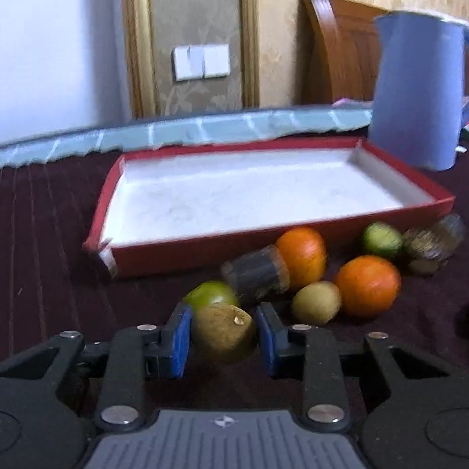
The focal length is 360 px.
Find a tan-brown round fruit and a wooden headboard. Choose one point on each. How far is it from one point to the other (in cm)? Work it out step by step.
Tan-brown round fruit: at (224, 332), depth ≈ 13.4 cm
Wooden headboard: at (340, 50), depth ≈ 106.9 cm
Offset in the image plane ≈ 76.3 cm
Depth offset = 106.9 − 13.4 = 93.5 cm
Distance = √(offset in the image plane² + depth offset²) = √(76.3² + 93.5²) = 120.7 cm
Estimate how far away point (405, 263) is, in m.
0.258
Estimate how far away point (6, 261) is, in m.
0.280
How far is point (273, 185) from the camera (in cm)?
38.9
